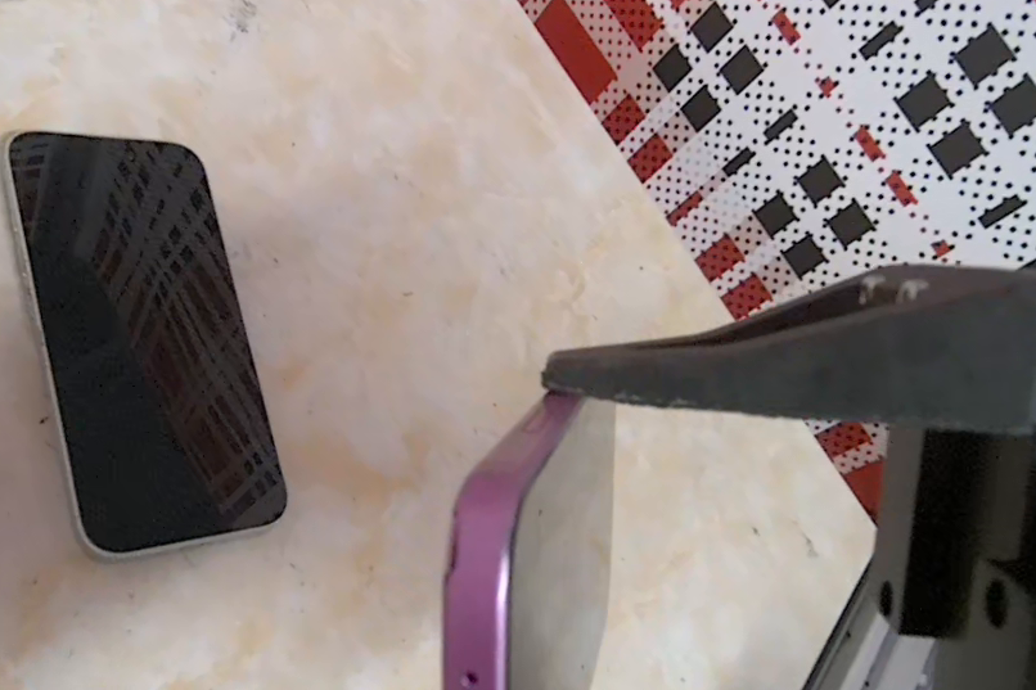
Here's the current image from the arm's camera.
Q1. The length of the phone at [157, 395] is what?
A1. 5.7 in

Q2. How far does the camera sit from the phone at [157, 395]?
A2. 11.6 in

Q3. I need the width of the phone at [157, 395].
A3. 2.7 in

